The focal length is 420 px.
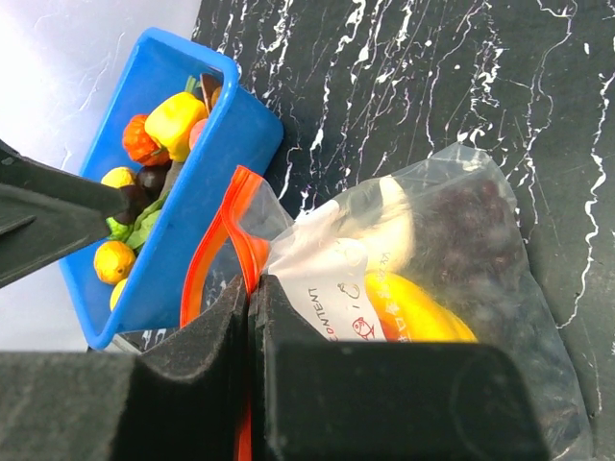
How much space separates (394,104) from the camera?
44.9cm

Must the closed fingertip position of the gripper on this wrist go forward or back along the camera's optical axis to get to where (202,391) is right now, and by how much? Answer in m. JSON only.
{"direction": "back", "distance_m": 0.092}

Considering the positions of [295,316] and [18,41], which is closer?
[295,316]

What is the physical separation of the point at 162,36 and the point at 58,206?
46.2cm

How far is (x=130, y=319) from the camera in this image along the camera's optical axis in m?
0.504

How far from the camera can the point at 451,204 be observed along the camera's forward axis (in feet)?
1.017

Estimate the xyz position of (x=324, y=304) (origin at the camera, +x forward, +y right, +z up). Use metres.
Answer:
(0.161, 0.006, -0.029)

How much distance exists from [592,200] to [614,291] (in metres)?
0.067

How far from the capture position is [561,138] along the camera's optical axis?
34.0cm

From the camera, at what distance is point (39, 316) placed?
2.254ft

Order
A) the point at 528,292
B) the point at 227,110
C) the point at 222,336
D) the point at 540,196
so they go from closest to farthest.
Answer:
the point at 222,336 → the point at 528,292 → the point at 540,196 → the point at 227,110

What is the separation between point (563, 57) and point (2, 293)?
801mm

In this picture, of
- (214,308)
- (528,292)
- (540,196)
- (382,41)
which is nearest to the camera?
(214,308)

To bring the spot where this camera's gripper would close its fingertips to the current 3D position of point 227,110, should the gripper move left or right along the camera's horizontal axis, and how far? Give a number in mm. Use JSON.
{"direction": "left", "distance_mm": 65}

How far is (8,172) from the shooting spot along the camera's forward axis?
0.833 feet

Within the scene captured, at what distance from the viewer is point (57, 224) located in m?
0.194

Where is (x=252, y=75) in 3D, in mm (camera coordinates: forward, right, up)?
(625, -85, 234)

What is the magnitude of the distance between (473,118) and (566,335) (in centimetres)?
19.7

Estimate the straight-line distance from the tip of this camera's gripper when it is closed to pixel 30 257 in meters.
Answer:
0.124

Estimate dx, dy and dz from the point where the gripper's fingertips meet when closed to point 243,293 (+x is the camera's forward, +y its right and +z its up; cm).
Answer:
(-1.4, -0.1, -0.2)

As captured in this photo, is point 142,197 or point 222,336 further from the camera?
point 142,197

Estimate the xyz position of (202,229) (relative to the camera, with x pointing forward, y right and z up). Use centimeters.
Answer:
(51.7, -13.3, 0.2)

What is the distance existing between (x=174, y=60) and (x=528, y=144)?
0.514 metres

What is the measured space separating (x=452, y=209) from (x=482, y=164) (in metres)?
0.084

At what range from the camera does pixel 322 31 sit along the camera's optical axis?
1.794ft

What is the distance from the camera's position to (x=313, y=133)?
1.690ft

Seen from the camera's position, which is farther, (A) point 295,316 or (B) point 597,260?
(B) point 597,260
